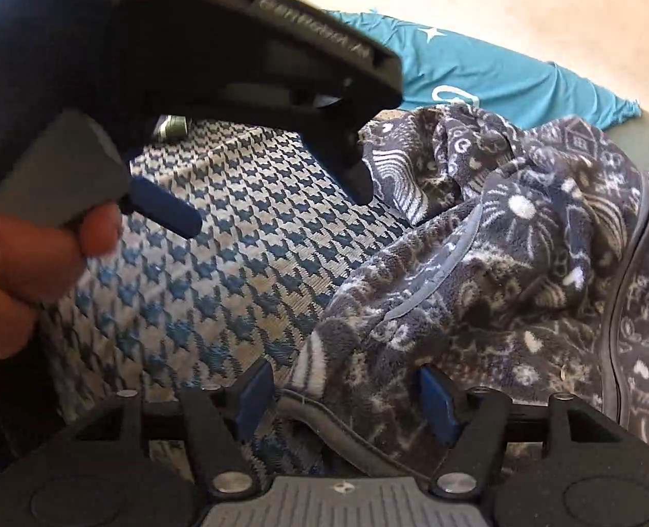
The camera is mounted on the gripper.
How distant is the spot at (531, 0) from the spot at (481, 365), in mm? No need to be exact.
=> About 646 millimetres.
What is the depth value of the spot at (531, 0), in mm? No need to be exact.
=> About 463 millimetres.
What's the distance to the spot at (473, 263) from the camera position, in mm? No need to be exact.
=> About 171 millimetres.
Which is closest to the camera between the spot at (66, 406) and the spot at (82, 118)?
=> The spot at (82, 118).
Any idea how far the spot at (473, 263) is from the spot at (472, 355), in mm? No need to be exact.
=> About 43 millimetres.
Which is nearer to us in this shot, the spot at (481, 365) or the spot at (301, 108)?
=> The spot at (301, 108).
Any idea how far the spot at (301, 108) is from the spot at (66, 406), in mm? No need to be exact.
=> About 190 millimetres.
So how far away from us is the spot at (472, 355) in this picture, in mm? No need to be exact.
=> About 158 millimetres.
